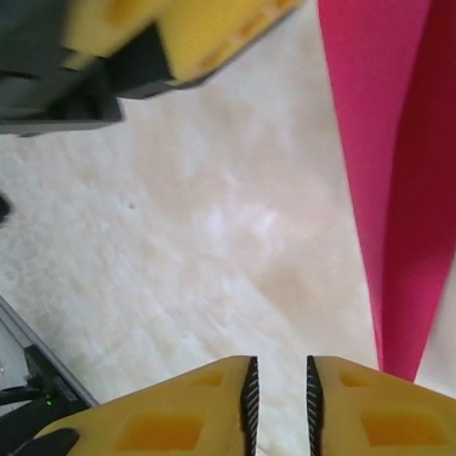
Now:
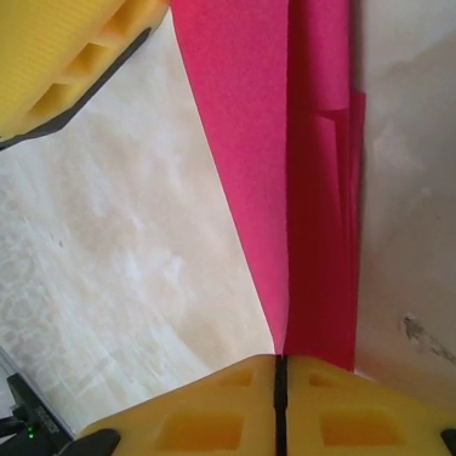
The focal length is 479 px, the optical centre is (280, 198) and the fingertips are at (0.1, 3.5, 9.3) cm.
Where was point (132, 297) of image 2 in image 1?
[208, 253]
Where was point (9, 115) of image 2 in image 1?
[190, 62]
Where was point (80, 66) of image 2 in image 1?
[242, 31]
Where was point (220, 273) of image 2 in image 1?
[317, 222]
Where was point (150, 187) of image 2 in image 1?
[256, 147]
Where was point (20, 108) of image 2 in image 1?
[198, 57]
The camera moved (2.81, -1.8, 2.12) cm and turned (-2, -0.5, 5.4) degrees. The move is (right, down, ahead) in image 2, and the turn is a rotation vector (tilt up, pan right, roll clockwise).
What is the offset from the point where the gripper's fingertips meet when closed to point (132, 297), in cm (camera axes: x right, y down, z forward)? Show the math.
Match in image 1: (208, 253)
Lens distortion: small
Without the rotation = (208, 253) rotated by (2, 0.5, -5.4) degrees = (217, 242)
Disparity in x = 217 − 132 = 85 px
Pixels from centre = 217 − 280 = -63 px
Depth = (focal length × move right − pixels from centre × move ahead) / disparity = (479 × 2.81 − (-63) × 2.12) / 85 = (1345.99 − (-133.56)) / 85 = 1479.55 / 85 = 17.4 cm
Right of the camera = (x − centre x) × depth / focal length = (132 − 280) × 17.4 / 479 = -5.4 cm
Down from the camera = (y − centre y) × depth / focal length = (297 − 198) × 17.4 / 479 = 3.6 cm
Offset = (right, down, depth) − fingertips = (-5.4, 3.6, 17.4) − (0.1, 3.5, 9.3) = (-5.5, 0.1, 8.1) cm
Is that point where the fingertips would close? no
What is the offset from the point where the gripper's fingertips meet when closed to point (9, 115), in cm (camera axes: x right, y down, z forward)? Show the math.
Match in image 1: (190, 62)
Lens distortion: small
Without the rotation = (190, 62) rotated by (2, 0.5, -5.4) degrees = (180, 53)
Disparity in x = 180 − 9 = 171 px
Pixels from centre = 180 − 280 = -100 px
Depth = (focal length × move right − pixels from centre × move ahead) / disparity = (479 × 2.81 − (-100) × 2.12) / 171 = (1345.99 − (-212)) / 171 = 1557.99 / 171 = 9.1 cm
Right of the camera = (x − centre x) × depth / focal length = (9 − 280) × 9.1 / 479 = -5.1 cm
Down from the camera = (y − centre y) × depth / focal length = (115 − 198) × 9.1 / 479 = -1.6 cm
Offset = (right, down, depth) − fingertips = (-5.1, -1.6, 9.1) − (0.1, 3.5, 9.3) = (-5.2, -5.1, -0.2) cm
Is that point where the fingertips would close? no
